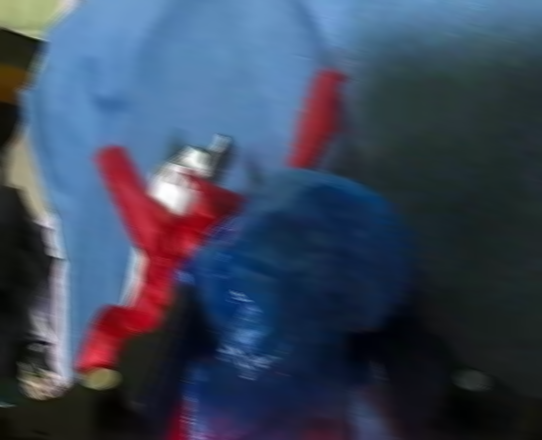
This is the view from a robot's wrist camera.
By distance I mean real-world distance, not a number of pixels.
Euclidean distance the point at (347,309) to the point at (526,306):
5 centimeters.
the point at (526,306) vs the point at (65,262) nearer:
The point at (526,306).
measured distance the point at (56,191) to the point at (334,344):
58 centimeters.
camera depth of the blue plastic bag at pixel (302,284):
10 centimeters.
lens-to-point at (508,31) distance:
11 centimeters.
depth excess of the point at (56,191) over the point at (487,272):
46 centimeters.
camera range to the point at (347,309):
10 centimeters.
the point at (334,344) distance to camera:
10 centimeters.
